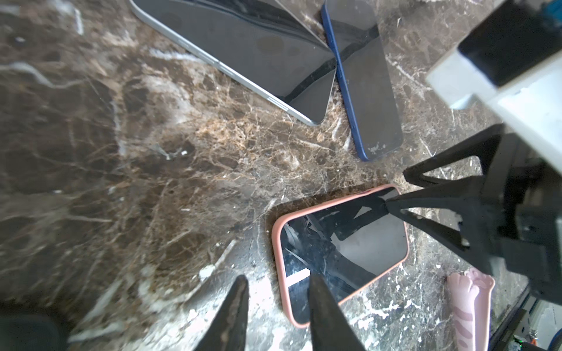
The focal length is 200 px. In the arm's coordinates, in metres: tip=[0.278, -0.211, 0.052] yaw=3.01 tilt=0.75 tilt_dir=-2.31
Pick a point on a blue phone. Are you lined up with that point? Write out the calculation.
Blue phone: at (365, 91)
Going straight down, the gripper lands at: (245, 264)
Gap right in the picture ≈ 0.116 m
Gap up in the picture ≈ 0.139 m
Picture right, in the arm's axes = (cos(yaw), sin(yaw)) = (cos(3.01), sin(3.01)) = (-0.991, 0.131)
Picture up, in the arm's axes = (-sin(yaw), cos(yaw)) = (-0.131, -0.991)
Move = gap right × picture right + gap up × picture up = 0.116 × (-0.991, 0.131) + 0.139 × (-0.131, -0.991) = (-0.133, -0.123) m
Goal = tip + move = (0.278, -0.211) + (-0.133, -0.123) = (0.145, -0.334) m
Distance to move = √((-0.133)² + (-0.123)²) = 0.181 m
Lined up (within 0.02 m)? 0.181 ≥ 0.02, so no
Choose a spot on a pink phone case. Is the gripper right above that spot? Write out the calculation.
Pink phone case: at (277, 244)
Going straight down, the gripper lands at: (245, 264)
Gap right in the picture ≈ 0.020 m
Gap up in the picture ≈ 0.013 m
Picture right, in the arm's axes = (cos(yaw), sin(yaw)) = (cos(3.01), sin(3.01)) = (-0.991, 0.131)
Picture up, in the arm's axes = (-sin(yaw), cos(yaw)) = (-0.131, -0.991)
Move = gap right × picture right + gap up × picture up = 0.020 × (-0.991, 0.131) + 0.013 × (-0.131, -0.991) = (-0.022, -0.010) m
Goal = tip + move = (0.278, -0.211) + (-0.022, -0.010) = (0.256, -0.221) m
Distance to move = √((-0.022)² + (-0.010)²) = 0.024 m
Lined up (within 0.02 m)? 0.024 ≥ 0.02, so no
